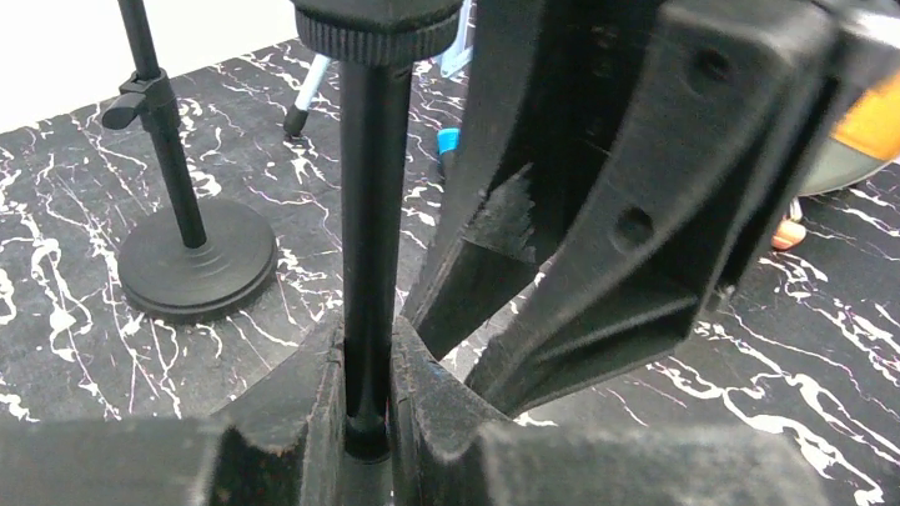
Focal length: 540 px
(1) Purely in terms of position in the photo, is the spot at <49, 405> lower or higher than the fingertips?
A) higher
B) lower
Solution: B
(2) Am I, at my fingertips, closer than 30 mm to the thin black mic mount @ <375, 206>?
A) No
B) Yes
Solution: A
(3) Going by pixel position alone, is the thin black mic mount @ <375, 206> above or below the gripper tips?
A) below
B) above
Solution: B
